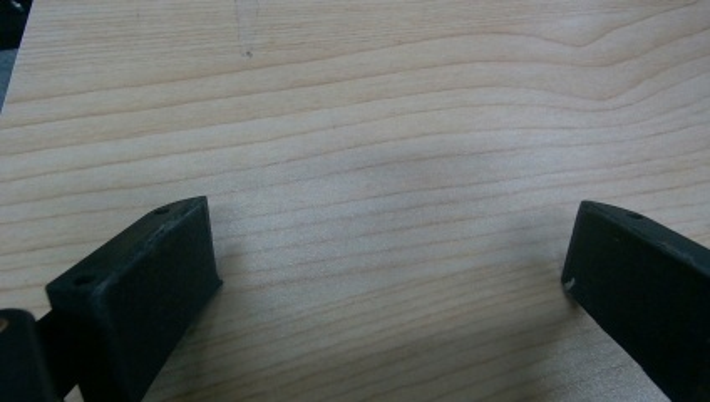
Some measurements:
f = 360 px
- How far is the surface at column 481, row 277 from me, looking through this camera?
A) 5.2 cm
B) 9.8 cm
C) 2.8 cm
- B
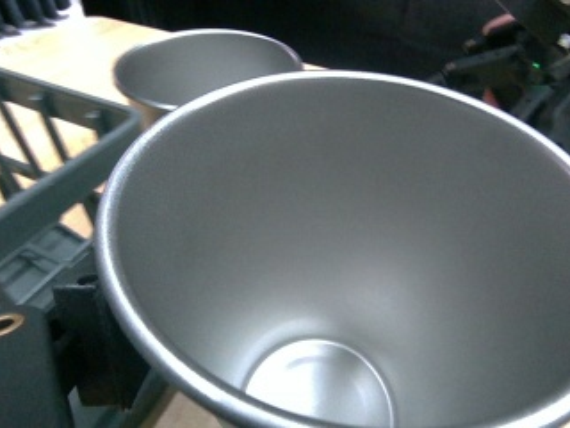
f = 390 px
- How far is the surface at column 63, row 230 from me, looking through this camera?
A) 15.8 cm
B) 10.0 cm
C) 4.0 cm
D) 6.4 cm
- A
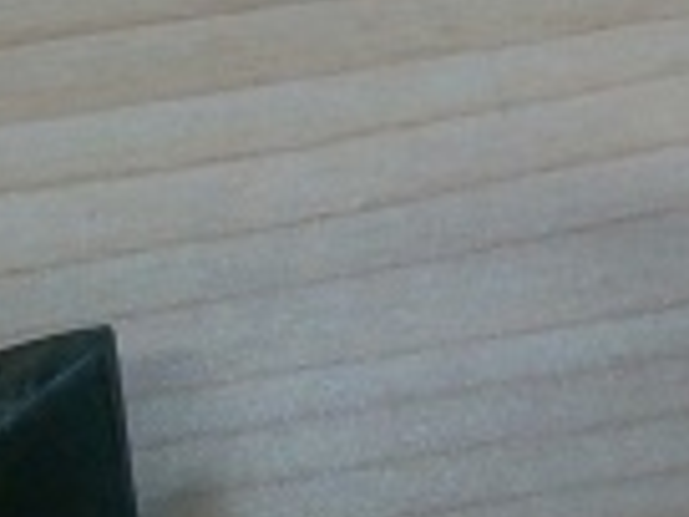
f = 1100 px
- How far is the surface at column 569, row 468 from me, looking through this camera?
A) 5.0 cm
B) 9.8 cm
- B
